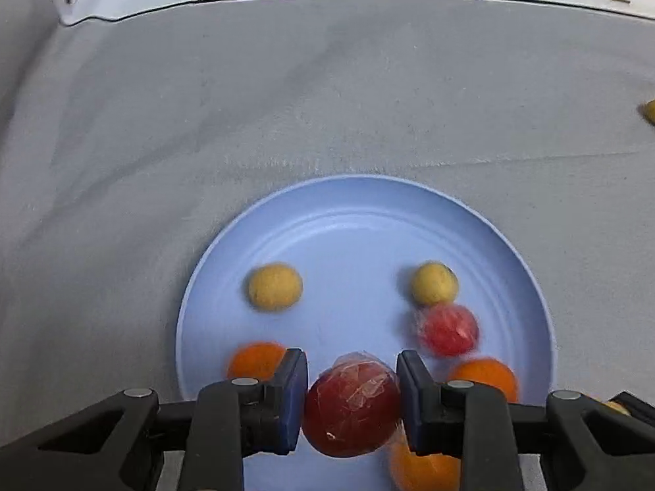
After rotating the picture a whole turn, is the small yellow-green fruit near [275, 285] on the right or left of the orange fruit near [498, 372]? Left
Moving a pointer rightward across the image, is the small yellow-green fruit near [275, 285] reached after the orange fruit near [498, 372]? No
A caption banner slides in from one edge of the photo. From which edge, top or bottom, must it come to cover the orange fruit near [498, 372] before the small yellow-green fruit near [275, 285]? Bottom
